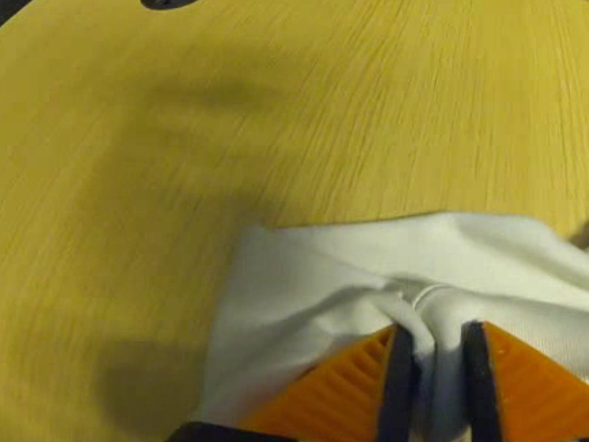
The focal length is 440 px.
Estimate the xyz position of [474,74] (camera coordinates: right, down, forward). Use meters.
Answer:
(0.105, -0.100, 0.231)

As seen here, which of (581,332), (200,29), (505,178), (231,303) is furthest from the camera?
(200,29)

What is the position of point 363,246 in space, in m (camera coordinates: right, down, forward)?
(0.028, 0.012, 0.179)

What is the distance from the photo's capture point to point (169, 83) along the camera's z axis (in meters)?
0.240

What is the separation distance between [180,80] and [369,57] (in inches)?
4.54

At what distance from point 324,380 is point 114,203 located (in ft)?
0.475

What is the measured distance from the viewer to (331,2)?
0.270m

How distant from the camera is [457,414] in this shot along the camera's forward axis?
0.363 ft

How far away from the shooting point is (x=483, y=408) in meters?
0.089

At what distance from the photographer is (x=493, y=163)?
20.0 centimetres

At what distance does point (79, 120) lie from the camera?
9.14 inches

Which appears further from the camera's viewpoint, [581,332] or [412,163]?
[412,163]

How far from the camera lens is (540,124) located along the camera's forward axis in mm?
210

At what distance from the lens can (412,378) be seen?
0.113 metres

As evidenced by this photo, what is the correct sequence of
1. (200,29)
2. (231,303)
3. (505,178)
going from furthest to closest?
(200,29), (505,178), (231,303)

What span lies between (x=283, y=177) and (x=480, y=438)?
0.505ft

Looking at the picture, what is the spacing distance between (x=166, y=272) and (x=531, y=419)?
15.2 centimetres

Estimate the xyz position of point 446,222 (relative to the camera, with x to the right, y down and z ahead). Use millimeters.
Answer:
(65, 2, 180)

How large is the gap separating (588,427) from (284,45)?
0.260 metres

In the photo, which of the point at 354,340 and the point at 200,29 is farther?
the point at 200,29

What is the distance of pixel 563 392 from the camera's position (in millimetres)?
84

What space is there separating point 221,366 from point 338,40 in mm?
218

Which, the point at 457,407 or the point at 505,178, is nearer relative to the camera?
the point at 457,407
